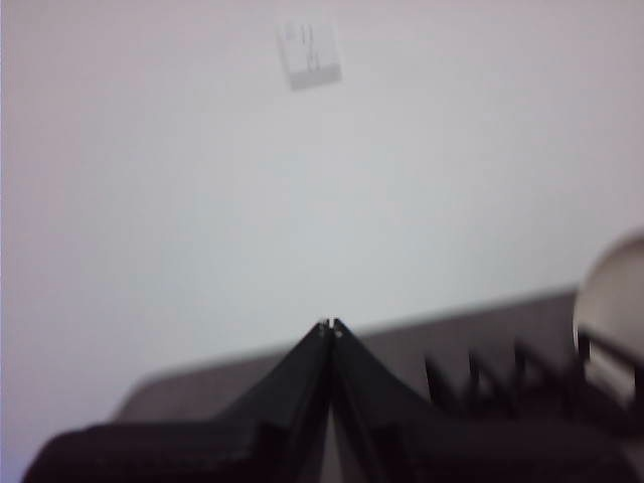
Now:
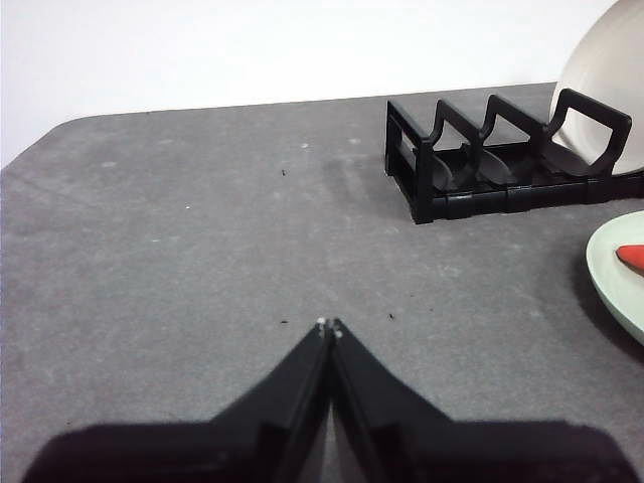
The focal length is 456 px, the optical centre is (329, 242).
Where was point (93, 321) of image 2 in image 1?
out of view
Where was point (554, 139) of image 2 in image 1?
[585, 372]
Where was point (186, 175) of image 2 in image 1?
hidden
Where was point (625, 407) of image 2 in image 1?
out of view
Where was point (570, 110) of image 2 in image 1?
[592, 344]
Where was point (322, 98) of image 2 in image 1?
[365, 329]
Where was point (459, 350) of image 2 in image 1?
out of view
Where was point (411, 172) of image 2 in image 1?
hidden
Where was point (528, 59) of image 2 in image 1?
[543, 271]
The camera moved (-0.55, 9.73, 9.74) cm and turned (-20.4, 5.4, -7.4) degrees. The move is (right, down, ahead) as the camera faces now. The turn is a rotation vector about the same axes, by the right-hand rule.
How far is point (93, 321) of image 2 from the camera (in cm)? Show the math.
Same point in image 1: out of view, so can't triangulate
Depth ≈ 31.2 cm
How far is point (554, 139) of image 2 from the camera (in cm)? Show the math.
Same point in image 1: (585, 372)
Lens distortion: small
Corrected for the turn = (585, 372) rotated by (20.4, -5.4, 7.4) degrees = (514, 231)
Shift in y = 231 - 139 = 92 px
Pixels from centre = 231 - 242 = -11 px
Depth = (focal length * move down - pixels from centre * move ahead) / shift = (456 * 9.73 - (-11) * 9.74) / 92 = (4436.88 - (-107.14)) / 92 = 4544.02 / 92 = 49.4 cm
